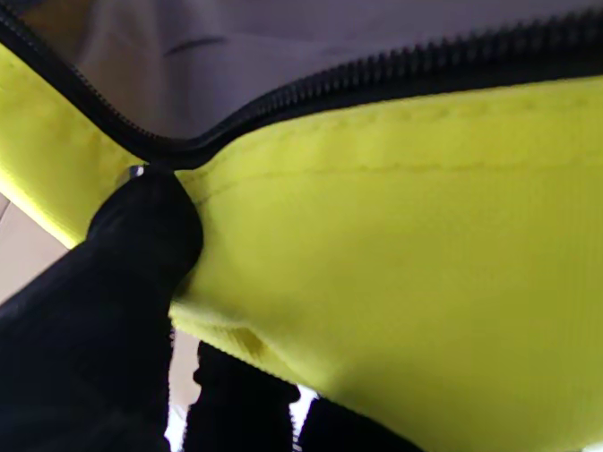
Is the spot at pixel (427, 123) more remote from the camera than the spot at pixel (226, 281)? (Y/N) N
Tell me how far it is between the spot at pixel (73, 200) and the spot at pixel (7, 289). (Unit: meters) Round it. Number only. 0.55
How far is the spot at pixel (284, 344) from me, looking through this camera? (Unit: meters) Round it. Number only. 0.10
